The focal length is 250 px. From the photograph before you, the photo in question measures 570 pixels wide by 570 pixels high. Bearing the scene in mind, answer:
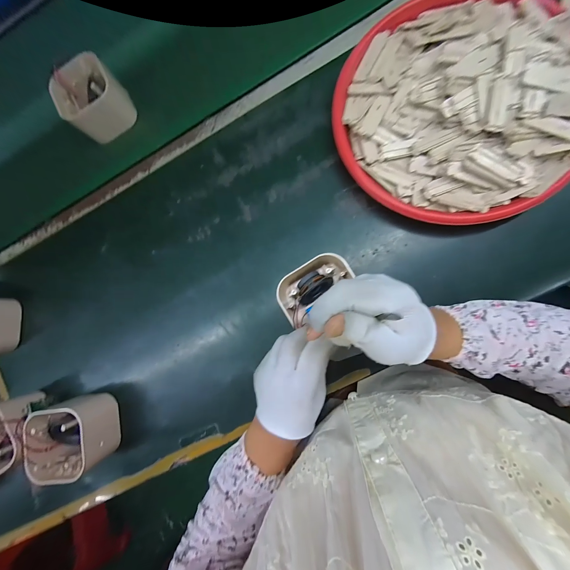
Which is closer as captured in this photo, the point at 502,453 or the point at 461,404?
the point at 502,453

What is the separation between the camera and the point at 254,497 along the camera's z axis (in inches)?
10.94

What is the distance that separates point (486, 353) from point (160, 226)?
1.407 ft

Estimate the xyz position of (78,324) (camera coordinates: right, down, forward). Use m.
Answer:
(-0.327, 0.063, 0.388)

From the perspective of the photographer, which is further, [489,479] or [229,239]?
[229,239]

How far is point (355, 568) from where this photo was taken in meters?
0.16

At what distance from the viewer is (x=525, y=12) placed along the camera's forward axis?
279mm

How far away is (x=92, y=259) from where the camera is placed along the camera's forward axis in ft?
1.25

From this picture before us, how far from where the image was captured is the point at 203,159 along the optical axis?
0.37 m

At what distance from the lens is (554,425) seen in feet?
0.60

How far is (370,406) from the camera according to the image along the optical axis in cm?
25.2

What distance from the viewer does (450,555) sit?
0.14 metres

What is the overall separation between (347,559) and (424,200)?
350mm

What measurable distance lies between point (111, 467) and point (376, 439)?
0.40 metres

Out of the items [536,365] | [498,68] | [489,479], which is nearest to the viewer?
[489,479]

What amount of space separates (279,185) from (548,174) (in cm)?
31.3

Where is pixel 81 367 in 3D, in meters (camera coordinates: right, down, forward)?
(-0.317, 0.128, 0.382)

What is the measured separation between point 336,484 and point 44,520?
48.1 centimetres

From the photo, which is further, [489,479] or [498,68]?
[498,68]

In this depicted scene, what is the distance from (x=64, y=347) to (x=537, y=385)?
619 mm

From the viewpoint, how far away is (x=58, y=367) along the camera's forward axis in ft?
1.26

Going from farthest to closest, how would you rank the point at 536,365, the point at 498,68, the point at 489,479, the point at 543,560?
the point at 498,68, the point at 536,365, the point at 489,479, the point at 543,560

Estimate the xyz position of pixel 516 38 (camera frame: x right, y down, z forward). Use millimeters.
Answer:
(249, -265, 264)
